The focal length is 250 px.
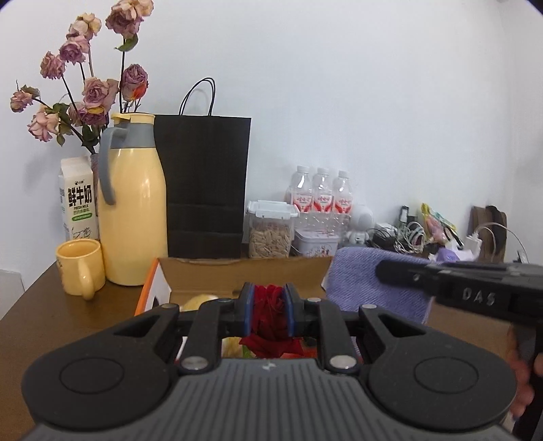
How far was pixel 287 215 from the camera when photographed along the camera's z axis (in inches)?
22.30

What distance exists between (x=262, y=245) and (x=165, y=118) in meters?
0.370

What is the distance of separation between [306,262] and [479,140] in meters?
1.088

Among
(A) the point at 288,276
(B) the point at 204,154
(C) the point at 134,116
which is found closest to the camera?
(C) the point at 134,116

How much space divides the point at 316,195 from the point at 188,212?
34.1 cm

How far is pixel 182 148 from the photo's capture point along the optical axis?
0.517 meters

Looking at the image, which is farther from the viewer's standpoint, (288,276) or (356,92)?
(356,92)

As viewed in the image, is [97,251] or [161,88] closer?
[97,251]

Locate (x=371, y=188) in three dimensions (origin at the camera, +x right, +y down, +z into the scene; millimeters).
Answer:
(328, -120, 765)

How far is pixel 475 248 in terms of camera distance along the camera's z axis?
0.651 m

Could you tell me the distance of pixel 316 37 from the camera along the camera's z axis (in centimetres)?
58.7

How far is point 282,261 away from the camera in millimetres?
451

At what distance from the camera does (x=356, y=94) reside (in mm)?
666

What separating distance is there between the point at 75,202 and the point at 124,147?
0.188 m

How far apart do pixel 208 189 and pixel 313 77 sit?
1.425 feet

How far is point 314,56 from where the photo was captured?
1.986 feet

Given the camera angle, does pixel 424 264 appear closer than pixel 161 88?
Yes

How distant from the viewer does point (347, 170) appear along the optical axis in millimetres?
727

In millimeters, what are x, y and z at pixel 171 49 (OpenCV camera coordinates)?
(-262, -471, 517)

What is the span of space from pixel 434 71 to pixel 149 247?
110.5 centimetres

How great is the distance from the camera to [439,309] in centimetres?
41.8

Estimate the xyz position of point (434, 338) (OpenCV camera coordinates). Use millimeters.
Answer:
(52, 35, 62)

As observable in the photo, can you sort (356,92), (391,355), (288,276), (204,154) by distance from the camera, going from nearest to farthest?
(391,355), (288,276), (204,154), (356,92)
